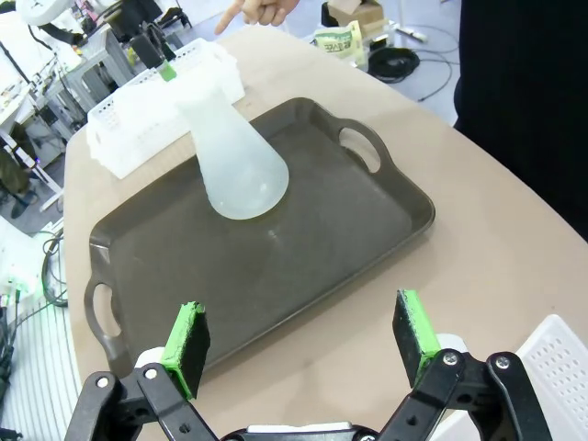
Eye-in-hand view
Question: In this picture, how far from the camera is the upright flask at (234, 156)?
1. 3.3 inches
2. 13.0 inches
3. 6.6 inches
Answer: 2

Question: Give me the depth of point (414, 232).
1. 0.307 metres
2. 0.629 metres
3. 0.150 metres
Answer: 1

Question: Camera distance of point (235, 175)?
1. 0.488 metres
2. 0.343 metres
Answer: 2

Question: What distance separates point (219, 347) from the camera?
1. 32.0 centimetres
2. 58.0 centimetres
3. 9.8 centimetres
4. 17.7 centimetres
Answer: 1

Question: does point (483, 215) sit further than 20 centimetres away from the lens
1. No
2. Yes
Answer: 2

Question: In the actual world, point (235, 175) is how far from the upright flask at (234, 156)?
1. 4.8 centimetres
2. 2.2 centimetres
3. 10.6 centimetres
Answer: 2

